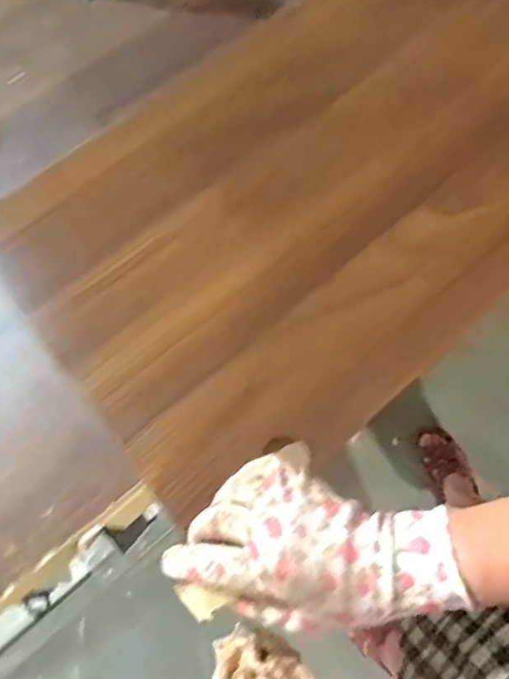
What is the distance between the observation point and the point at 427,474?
119.6 cm

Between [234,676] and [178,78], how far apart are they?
0.568 meters

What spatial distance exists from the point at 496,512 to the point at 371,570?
79 mm

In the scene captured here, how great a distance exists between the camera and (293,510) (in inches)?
13.73

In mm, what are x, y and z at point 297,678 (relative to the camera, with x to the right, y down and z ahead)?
(28, 226, 392)

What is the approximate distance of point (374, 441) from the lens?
124.6 cm

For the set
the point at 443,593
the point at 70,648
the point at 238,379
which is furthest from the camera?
the point at 238,379

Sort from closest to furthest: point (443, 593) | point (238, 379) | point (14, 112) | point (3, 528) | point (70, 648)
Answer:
point (443, 593), point (3, 528), point (14, 112), point (70, 648), point (238, 379)

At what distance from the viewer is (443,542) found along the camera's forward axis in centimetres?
33.6

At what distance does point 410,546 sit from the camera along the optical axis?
34.2cm

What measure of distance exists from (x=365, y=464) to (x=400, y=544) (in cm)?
91.9

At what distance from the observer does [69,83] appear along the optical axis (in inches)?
22.90

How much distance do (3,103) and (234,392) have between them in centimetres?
90.6

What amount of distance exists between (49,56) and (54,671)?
3.538ft

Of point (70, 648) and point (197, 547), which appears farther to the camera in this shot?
point (70, 648)

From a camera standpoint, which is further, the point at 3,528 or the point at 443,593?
the point at 3,528

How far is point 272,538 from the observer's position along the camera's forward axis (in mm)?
339

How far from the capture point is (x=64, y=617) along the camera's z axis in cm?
112.1

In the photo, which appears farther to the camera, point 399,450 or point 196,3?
point 399,450

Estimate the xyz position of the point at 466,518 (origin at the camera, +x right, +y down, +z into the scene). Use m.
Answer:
(0.122, 0.103, 0.336)

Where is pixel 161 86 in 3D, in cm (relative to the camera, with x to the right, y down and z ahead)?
(-10.3, -28.2, 60.8)

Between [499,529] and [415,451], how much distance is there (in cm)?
93.3

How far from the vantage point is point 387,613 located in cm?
33.4
